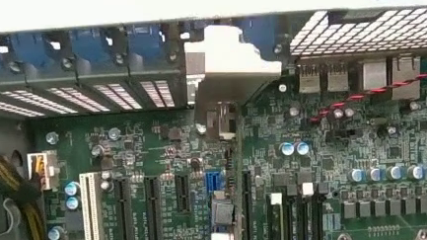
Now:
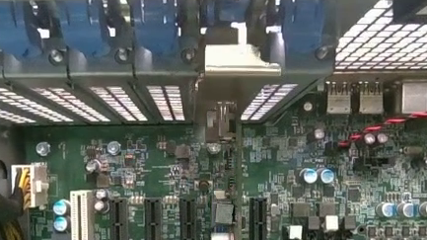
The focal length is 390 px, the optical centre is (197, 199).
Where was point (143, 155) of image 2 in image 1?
[140, 139]
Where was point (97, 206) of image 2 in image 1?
[103, 186]
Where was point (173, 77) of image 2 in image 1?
[160, 74]
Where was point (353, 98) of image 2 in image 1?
[322, 78]
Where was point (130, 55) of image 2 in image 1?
[125, 59]
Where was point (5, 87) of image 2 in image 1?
[25, 89]
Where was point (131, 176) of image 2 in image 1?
[131, 158]
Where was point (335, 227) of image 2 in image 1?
[311, 193]
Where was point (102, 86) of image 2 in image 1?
[103, 84]
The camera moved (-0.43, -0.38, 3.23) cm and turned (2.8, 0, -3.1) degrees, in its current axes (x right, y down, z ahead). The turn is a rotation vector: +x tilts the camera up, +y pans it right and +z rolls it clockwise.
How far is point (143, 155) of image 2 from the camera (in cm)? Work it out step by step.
Match in image 1: (140, 139)
Lens distortion: small
Without the rotation = (140, 139) rotated by (-2.8, 0, 3.1) degrees = (143, 155)
Disparity in x = 143 - 143 = 0 px, too small to triangulate
Estimated depth: about 22.8 cm
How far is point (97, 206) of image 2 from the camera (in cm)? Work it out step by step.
Match in image 1: (103, 186)
Lens distortion: small
Without the rotation = (103, 186) rotated by (-2.8, 0, 3.1) degrees = (103, 200)
Disparity in x = 103 - 97 = 6 px, too small to triangulate
Estimated depth: about 21.8 cm
